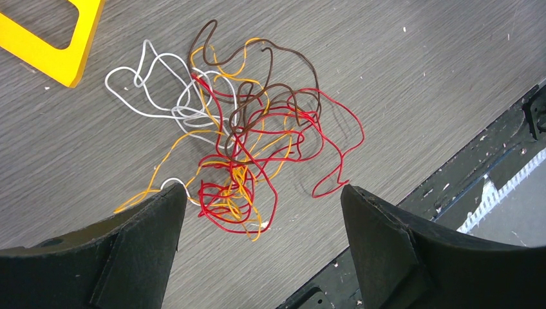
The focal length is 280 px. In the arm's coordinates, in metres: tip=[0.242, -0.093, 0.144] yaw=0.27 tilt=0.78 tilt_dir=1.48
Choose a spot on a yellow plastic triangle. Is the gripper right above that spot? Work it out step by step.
Yellow plastic triangle: pixel (61, 62)
Where the gripper would land: (230, 159)
Gap right in the image ~ -0.122 m
Gap up in the image ~ 0.077 m
Image right, in the arm's axes = (cos(yaw), sin(yaw)) = (cos(0.27), sin(0.27)) = (0.964, 0.267)
Image up, in the arm's axes = (-sin(yaw), cos(yaw)) = (-0.267, 0.964)
Move = gap right * image right + gap up * image up = -0.122 * (0.964, 0.267) + 0.077 * (-0.267, 0.964) = (-0.138, 0.042) m
New position = tip + move = (0.242, -0.093) + (-0.138, 0.042) = (0.104, -0.051) m
Length of the move = sqrt((-0.138)**2 + 0.042**2) = 0.144 m
Lined up (within 0.02 m)? 0.144 >= 0.02, so no
